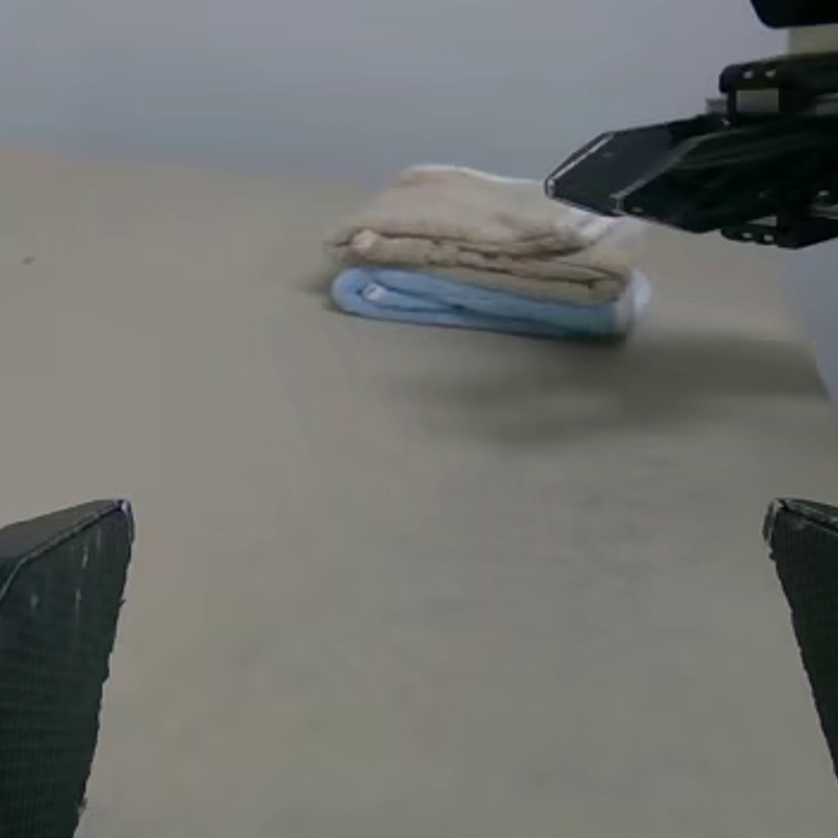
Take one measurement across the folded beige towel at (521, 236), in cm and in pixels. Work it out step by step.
True span ≈ 14.8 cm
Opposite edges: (363, 210), (636, 256)
Span in the image = √((636 − 363)² + (256 − 210)²) = 277 px
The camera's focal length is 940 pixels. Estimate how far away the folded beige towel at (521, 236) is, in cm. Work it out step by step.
Distance from the camera = focal length × true span / span in the image = 940 × 14.8 / 277 = 50.2 cm
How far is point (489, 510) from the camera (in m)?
0.334
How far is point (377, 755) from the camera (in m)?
0.229
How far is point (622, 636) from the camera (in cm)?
27.5
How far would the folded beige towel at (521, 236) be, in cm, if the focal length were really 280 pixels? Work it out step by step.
Distance from the camera = focal length × true span / span in the image = 280 × 14.8 / 277 = 15.0 cm
